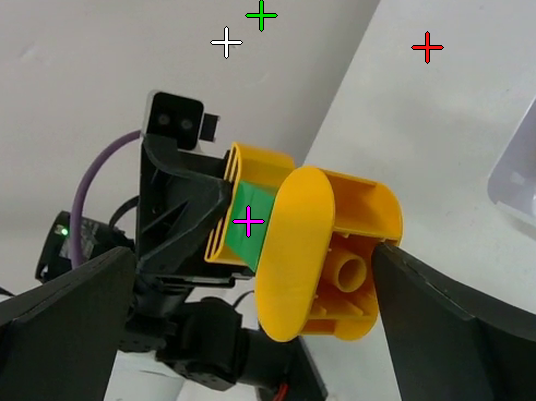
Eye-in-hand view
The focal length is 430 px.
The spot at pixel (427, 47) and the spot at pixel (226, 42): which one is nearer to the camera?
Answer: the spot at pixel (427, 47)
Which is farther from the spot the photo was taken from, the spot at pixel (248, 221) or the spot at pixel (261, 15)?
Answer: the spot at pixel (261, 15)
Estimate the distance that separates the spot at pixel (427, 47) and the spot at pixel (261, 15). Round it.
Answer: 0.29 meters
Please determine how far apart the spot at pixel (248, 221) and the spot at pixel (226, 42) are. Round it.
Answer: 0.54 meters
